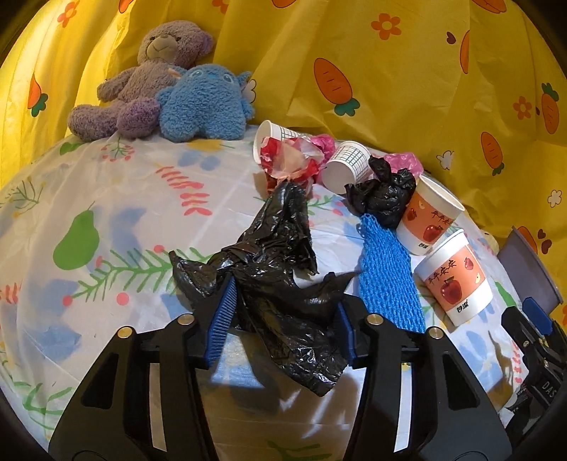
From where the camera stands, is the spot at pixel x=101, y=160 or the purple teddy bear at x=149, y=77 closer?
the spot at pixel x=101, y=160
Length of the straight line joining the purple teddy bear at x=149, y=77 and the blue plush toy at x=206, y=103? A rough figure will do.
roughly 21 centimetres
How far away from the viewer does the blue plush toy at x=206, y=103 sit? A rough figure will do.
roughly 32 centimetres
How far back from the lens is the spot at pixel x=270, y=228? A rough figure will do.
roughly 15 centimetres
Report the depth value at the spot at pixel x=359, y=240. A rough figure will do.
roughly 23 centimetres
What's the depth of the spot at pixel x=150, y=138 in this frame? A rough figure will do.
roughly 32 centimetres
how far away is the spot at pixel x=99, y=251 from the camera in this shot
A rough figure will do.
roughly 13 centimetres
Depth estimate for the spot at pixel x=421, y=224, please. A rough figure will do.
roughly 21 centimetres
